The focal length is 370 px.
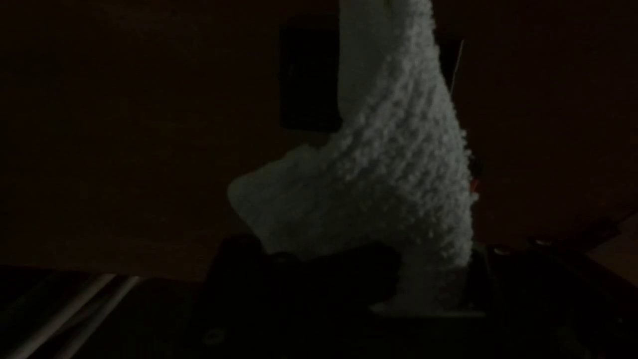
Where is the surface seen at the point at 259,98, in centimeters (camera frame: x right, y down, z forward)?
(-7.2, -9.7, 42.9)

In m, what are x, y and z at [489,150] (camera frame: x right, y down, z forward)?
(0.208, -0.038, 0.452)

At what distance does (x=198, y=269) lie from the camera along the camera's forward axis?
0.57m

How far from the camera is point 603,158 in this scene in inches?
17.77

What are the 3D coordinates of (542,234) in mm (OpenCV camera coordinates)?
(308, 74, 510)

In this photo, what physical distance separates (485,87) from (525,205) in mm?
179

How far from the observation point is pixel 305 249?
12.6 cm

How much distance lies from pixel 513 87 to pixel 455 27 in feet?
0.32

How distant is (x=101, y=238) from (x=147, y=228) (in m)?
0.08

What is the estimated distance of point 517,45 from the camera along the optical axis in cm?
39.0

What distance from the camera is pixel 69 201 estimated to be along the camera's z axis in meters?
0.51

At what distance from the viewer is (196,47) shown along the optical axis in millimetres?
403

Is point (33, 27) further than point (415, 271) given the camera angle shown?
Yes

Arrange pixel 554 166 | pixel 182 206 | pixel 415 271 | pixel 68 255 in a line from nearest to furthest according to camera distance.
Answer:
pixel 415 271, pixel 554 166, pixel 182 206, pixel 68 255

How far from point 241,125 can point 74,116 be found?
20.7cm

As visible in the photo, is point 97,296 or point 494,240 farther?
point 97,296

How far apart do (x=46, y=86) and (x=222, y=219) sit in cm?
26.2

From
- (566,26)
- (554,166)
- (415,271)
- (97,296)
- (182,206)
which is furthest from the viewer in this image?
(97,296)

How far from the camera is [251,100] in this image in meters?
0.43

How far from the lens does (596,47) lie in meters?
0.39

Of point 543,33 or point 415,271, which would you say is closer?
point 415,271

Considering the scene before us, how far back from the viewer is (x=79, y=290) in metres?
0.96
